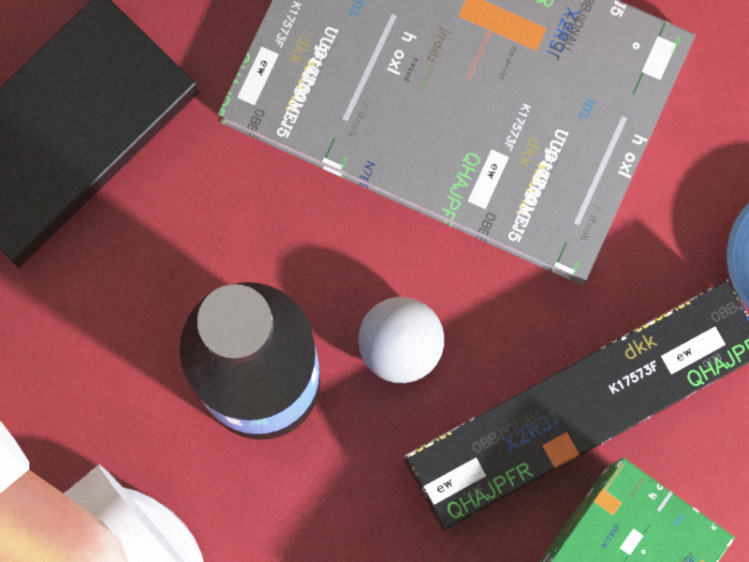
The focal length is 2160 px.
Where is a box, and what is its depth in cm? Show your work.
Pixel: (582, 406)
Opposite edges: (565, 368), (605, 441)
Size in pixels = sqrt((605 - 565)^2 + (441 - 368)^2) = 83 px
Physical size: about 4.1 cm
Depth = focal length * physical size / size in pixels = 2160 * 4.1 / 83 = 106.7 cm
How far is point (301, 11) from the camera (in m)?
1.108
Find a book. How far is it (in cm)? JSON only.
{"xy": [469, 109], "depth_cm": 110.1}
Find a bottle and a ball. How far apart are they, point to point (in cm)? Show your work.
Bottle: pixel (252, 360), depth: about 89.0 cm
Ball: pixel (401, 339), depth: about 105.9 cm
Difference in the image plane: about 6.4 cm
Depth difference = 105.9 - 89.0 = 16.9 cm
Straight-line distance = sqrt(difference in the image plane^2 + depth difference^2) = sqrt(6.4^2 + 16.9^2) = 18.1 cm
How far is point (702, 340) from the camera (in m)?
1.064
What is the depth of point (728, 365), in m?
1.062
